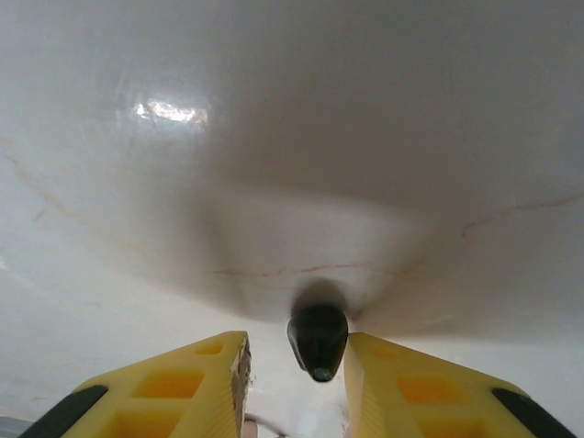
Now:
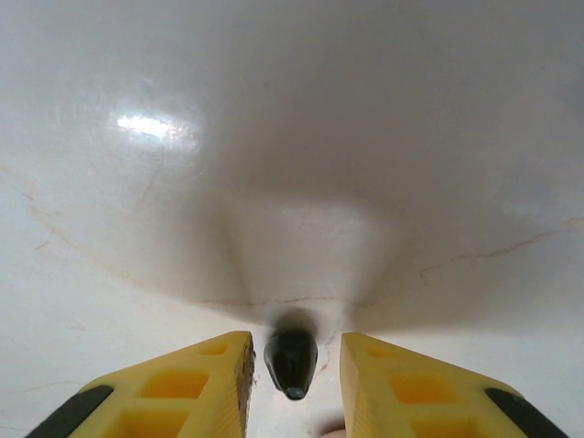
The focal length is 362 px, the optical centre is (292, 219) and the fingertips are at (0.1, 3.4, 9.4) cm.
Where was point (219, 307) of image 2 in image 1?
[232, 278]
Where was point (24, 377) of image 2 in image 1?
[55, 354]
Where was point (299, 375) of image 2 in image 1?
[327, 354]
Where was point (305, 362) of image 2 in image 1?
[333, 340]
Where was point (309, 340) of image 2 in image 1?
[334, 315]
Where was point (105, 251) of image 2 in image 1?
[102, 218]
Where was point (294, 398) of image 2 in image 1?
[321, 381]
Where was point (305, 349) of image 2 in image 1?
[333, 325]
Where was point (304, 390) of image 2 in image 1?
[332, 372]
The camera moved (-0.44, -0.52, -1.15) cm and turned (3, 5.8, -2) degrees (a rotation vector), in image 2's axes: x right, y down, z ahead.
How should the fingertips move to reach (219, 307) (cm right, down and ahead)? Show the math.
In image 1: (232, 278)
Lens distortion: small
With the camera's turn undone = (232, 278) rotated by (-3, -5.8, 2) degrees = (190, 296)
Disparity in x = 190 - 219 = -29 px
Pixels from centre = 190 - 292 = -102 px
Depth = (focal length × move right - pixels from centre × move ahead) / disparity = (362 × (-0.44) - (-102) × (-1.15)) / (-29) = (-159.28 - 117.3) / (-29) = -276.58 / (-29) = 9.5 cm
Right of the camera = (x - centre x) × depth / focal length = (219 - 292) × 9.5 / 362 = -1.9 cm
Down from the camera = (y - centre y) × depth / focal length = (307 - 219) × 9.5 / 362 = 2.3 cm
From the fingertips = (right, down, depth) - fingertips = (-1.9, 2.3, 9.5) - (0.1, 3.4, 9.4) = (-2.0, -1.1, 0.1) cm
Between the fingers? maybe
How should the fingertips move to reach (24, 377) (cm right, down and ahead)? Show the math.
In image 1: (55, 354)
Lens distortion: small
With the camera's turn undone = (55, 354) rotated by (-3, -5.8, 2) degrees = (-13, 378)
Disparity in x = -13 - 24 = -37 px
Pixels from centre = -13 - 292 = -305 px
Depth = (focal length × move right - pixels from centre × move ahead) / disparity = (362 × (-0.44) - (-305) × (-1.15)) / (-37) = (-159.28 - 350.75) / (-37) = -510.03 / (-37) = 13.8 cm
Right of the camera = (x - centre x) × depth / focal length = (24 - 292) × 13.8 / 362 = -10.2 cm
Down from the camera = (y - centre y) × depth / focal length = (377 - 219) × 13.8 / 362 = 6.0 cm
From the fingertips = (right, down, depth) - fingertips = (-10.2, 6.0, 13.8) - (0.1, 3.4, 9.4) = (-10.3, 2.6, 4.4) cm
Between the fingers? no
